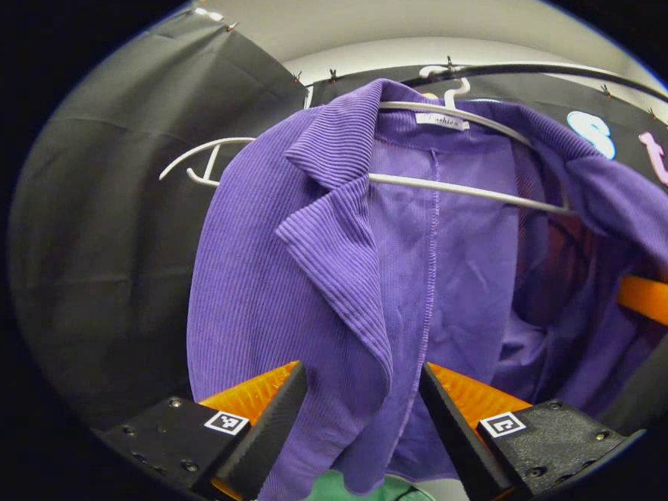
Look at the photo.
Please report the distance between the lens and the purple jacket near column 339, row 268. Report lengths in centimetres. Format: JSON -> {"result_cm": 14.3}
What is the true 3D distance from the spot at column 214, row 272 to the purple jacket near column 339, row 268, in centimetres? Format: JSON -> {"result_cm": 9.5}
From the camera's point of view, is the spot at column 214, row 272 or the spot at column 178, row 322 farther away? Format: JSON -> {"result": "spot at column 178, row 322"}
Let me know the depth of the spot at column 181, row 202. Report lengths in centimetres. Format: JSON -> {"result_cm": 52.6}
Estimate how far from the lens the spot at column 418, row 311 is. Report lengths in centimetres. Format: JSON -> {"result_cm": 20.1}
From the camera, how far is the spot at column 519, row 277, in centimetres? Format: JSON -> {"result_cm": 18.9}
